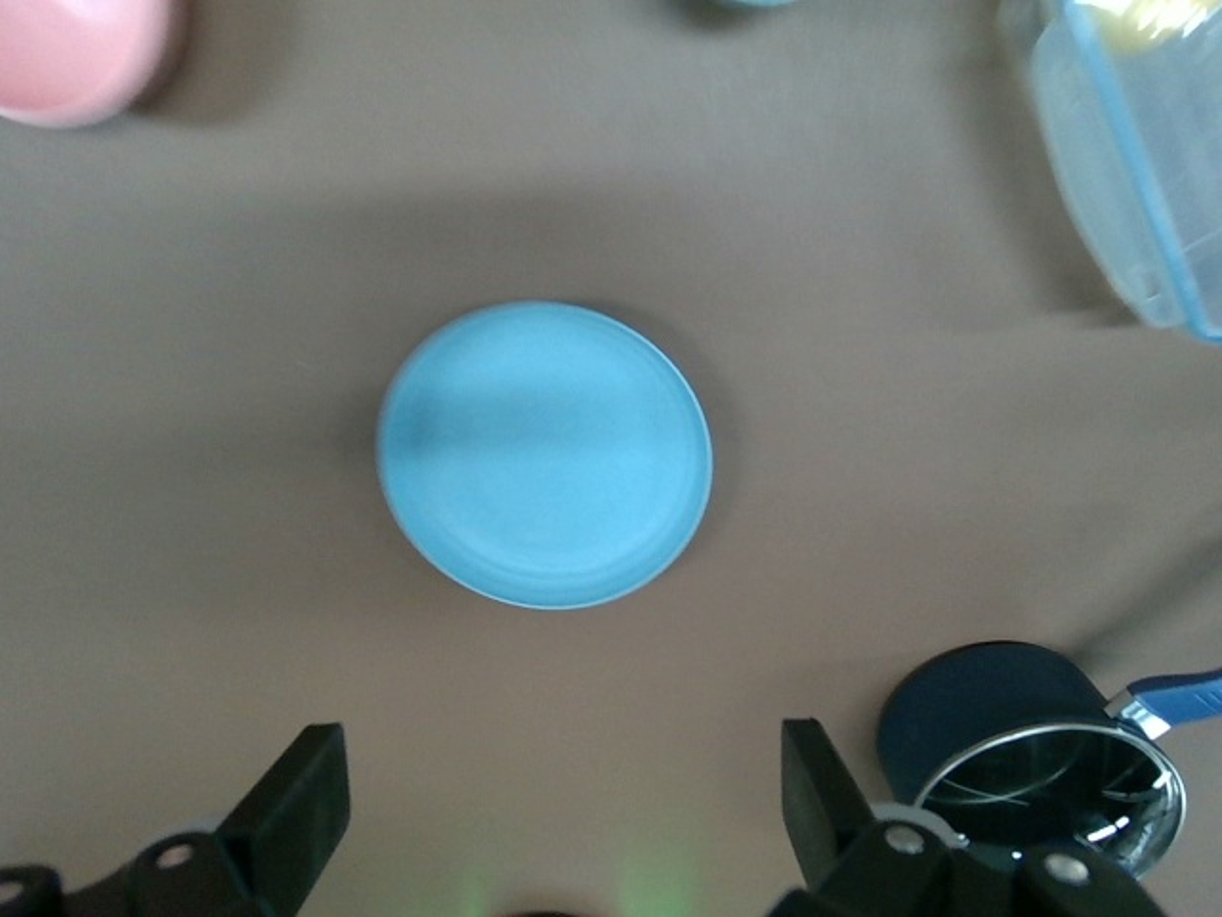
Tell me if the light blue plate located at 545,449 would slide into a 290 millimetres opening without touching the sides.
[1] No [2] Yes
2
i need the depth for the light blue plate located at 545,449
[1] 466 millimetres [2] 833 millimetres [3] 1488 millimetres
1
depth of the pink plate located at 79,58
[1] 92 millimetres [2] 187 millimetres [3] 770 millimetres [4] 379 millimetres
4
